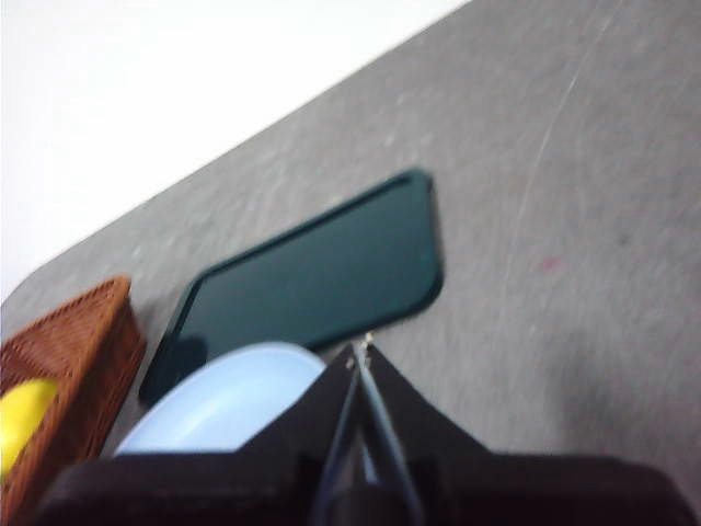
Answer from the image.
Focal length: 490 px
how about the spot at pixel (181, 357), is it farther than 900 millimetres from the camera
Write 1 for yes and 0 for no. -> 0
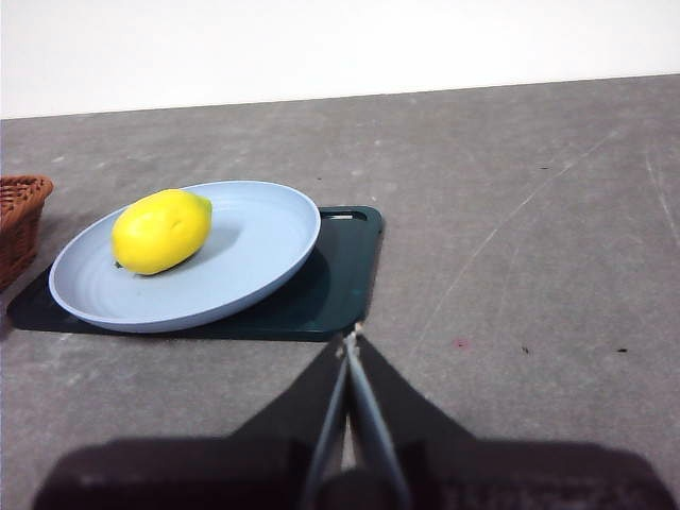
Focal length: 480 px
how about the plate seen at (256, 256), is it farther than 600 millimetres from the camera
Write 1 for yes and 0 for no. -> 0
